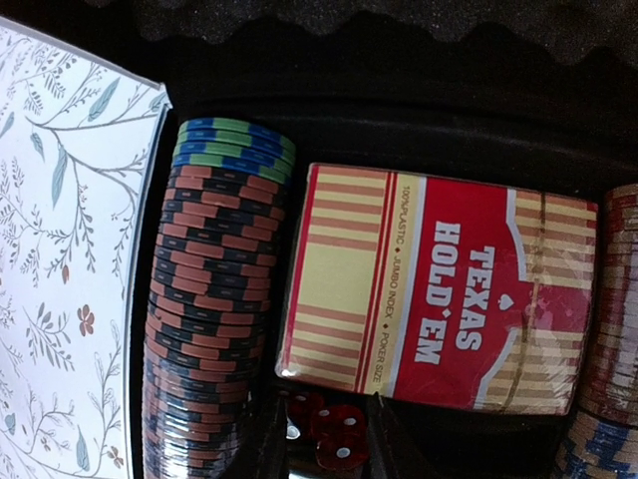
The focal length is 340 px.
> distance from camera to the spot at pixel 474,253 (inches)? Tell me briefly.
Around 3.4 in.
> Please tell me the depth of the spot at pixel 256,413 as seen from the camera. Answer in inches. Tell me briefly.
3.9 in, roughly.
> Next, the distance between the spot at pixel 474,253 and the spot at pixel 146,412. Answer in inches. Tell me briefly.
Looks like 4.3 in.
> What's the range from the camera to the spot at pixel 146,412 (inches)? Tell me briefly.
It's 3.4 in away.
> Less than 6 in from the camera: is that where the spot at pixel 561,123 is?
yes
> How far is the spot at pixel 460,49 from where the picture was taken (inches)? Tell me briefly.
2.9 in, roughly.
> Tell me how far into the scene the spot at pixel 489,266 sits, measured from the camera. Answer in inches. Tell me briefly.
3.3 in, roughly.
